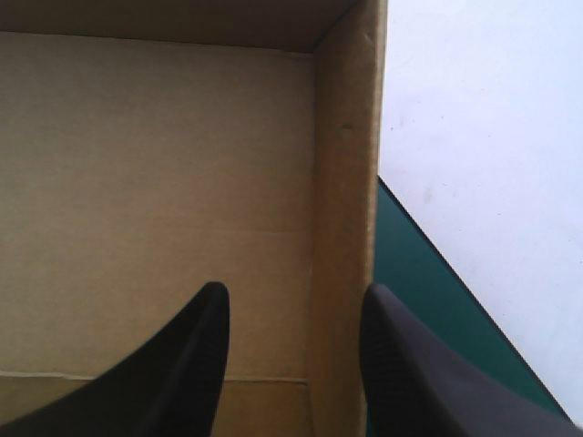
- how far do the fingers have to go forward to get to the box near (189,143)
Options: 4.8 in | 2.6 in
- 4.8 in
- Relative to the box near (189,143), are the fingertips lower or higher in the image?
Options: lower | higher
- lower
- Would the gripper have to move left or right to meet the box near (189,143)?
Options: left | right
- left
